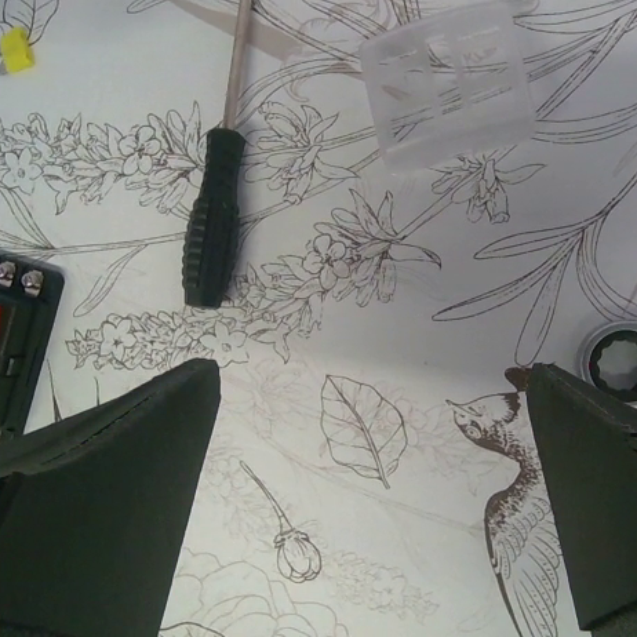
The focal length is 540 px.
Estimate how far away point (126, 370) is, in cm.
23.8
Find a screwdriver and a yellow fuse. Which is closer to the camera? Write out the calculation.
Screwdriver: at (213, 230), depth ≈ 21.7 cm
Yellow fuse: at (15, 50), depth ≈ 25.3 cm
Comparison: 21.7 < 25.3
Closer to the camera: screwdriver
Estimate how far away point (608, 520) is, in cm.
10.1
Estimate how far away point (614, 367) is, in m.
0.202
